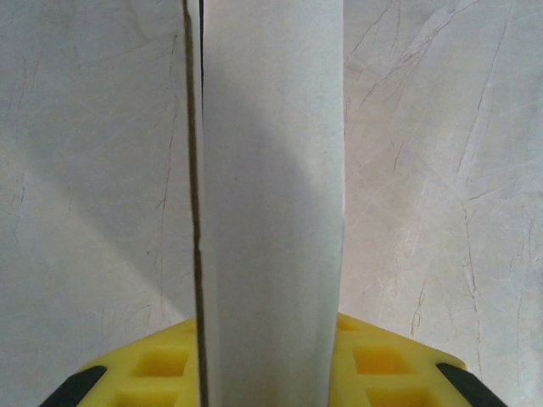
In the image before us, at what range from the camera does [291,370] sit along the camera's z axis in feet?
0.20

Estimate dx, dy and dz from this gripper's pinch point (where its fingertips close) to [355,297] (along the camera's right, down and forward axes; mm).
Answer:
(51, 19, 102)

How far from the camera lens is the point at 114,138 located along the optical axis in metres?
0.19

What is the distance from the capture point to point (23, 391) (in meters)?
0.18

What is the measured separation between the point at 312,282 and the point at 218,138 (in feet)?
0.10

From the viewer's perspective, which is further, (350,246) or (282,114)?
(350,246)

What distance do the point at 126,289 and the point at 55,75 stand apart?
0.428 feet

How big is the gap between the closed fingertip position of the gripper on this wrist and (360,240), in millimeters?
117

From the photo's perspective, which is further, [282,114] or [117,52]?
[117,52]

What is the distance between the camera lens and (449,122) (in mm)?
200

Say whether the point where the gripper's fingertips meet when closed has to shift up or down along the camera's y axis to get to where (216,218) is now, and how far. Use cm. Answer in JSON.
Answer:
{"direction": "up", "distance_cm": 3.3}

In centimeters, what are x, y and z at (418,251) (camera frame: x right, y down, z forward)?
(9.0, 2.8, 19.7)

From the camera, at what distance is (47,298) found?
0.19 meters

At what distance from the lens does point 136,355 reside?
0.07m

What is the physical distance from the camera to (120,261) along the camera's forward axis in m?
0.19

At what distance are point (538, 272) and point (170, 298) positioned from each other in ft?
0.72

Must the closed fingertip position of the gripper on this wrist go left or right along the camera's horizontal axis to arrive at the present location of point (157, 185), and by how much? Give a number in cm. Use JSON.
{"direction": "left", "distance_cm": 6.4}

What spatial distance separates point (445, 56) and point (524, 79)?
52 millimetres

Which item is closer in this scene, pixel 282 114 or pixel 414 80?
pixel 282 114

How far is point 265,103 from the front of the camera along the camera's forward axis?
0.203 ft

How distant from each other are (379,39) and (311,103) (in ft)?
0.56

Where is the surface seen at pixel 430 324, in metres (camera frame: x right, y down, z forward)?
(0.097, 0.071, 0.196)

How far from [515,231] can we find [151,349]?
0.22 m

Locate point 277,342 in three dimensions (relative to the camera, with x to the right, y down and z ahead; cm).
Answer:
(0.2, 2.6, 6.2)

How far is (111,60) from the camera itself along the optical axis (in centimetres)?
19.2
